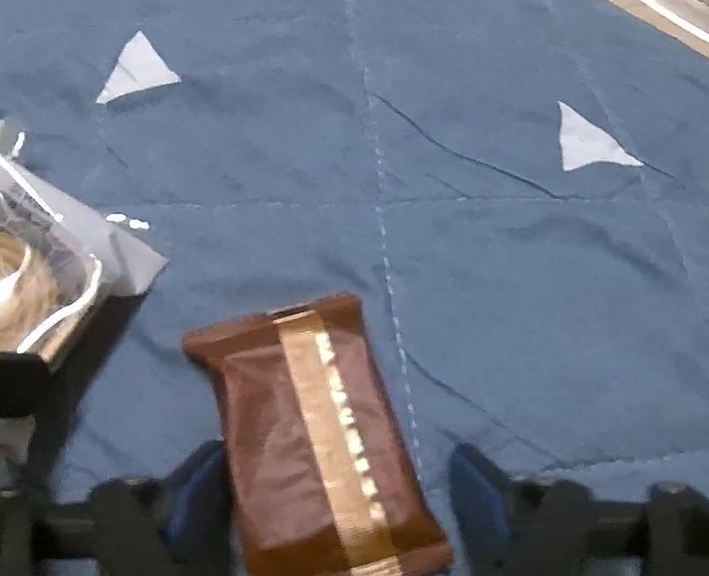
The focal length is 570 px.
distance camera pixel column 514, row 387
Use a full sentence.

The range from the camera to pixel column 514, row 387 is 16.5 cm.

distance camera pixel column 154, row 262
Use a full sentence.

The range from the camera to pixel column 154, row 262 is 17.6 cm.

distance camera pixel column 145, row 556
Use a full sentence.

The range from the camera to pixel column 145, row 556 is 6.8 cm.

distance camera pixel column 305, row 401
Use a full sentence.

The range from the camera to pixel column 305, row 401 is 14.7 cm.

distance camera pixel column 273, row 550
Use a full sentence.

The range from the camera to pixel column 273, row 550 is 12.8 cm.

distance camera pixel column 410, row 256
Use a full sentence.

The range from the camera to pixel column 410, row 256 is 18.6 cm.

